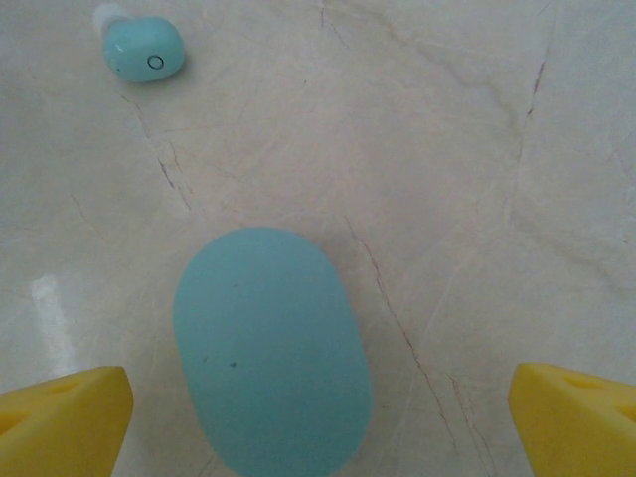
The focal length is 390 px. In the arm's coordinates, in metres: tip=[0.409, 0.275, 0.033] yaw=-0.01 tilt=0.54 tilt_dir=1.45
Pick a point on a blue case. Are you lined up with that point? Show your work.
Blue case: at (273, 348)
Where the gripper would land: (319, 387)
Gap right in the image ≈ -0.011 m
Gap up in the image ≈ 0.010 m
Image right, in the arm's axes = (cos(yaw), sin(yaw)) = (cos(-0.01), sin(-0.01)) = (1.000, -0.010)
Image up, in the arm's axes = (-sin(yaw), cos(yaw)) = (0.010, 1.000)
Move = gap right × image right + gap up × image up = -0.011 × (1.000, -0.010) + 0.010 × (0.010, 1.000) = (-0.011, 0.010) m
New position = tip + move = (0.409, 0.275) + (-0.011, 0.010) = (0.398, 0.285) m
Distance to move = √((-0.011)² + 0.010²) = 0.015 m
Lined up (within 0.02 m)? 0.015 < 0.02, so yes
